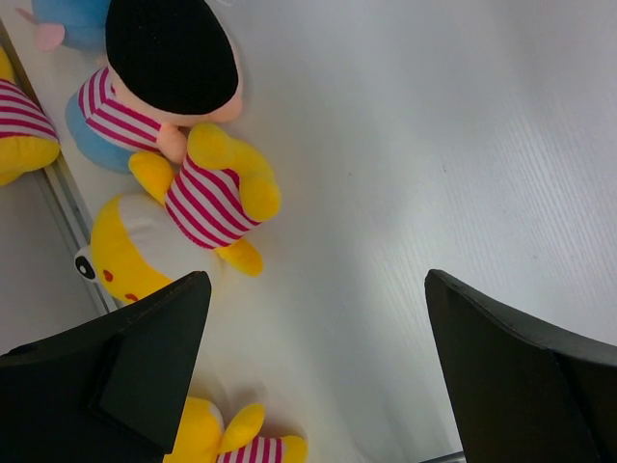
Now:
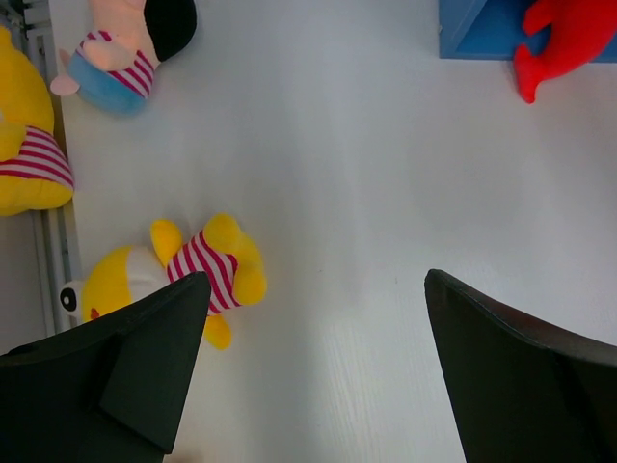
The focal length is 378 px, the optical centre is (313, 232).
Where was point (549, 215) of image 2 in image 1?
out of view
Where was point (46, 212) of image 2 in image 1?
[44, 171]
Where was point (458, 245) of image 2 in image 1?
[520, 107]
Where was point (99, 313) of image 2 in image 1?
[113, 271]
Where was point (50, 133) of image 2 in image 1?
[9, 80]
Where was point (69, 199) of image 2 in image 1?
[58, 152]
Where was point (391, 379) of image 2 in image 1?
hidden
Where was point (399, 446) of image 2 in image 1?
hidden
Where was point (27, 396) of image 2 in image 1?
on the gripper
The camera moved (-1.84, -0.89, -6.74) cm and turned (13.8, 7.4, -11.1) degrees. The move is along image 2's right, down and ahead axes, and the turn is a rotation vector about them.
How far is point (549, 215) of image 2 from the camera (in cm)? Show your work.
In image 1: out of view, so can't triangulate
Depth by eye ≈ 43.4 cm
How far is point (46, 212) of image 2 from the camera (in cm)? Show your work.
In image 1: (44, 171)
Lens distortion: small
Corrected for the turn = (44, 171) rotated by (-13.8, -7.4, 11.1) degrees = (-18, 201)
Shift in x = -18 − 46 = -64 px
Pixels from centre = -18 − 313 = -331 px
Depth = (focal length × move right − pixels from centre × move ahead) / shift = (378 × (-1.84) − (-331) × (-6.74)) / (-64) = (-695.52 − 2230.94) / (-64) = -2926.46 / (-64) = 45.7 cm
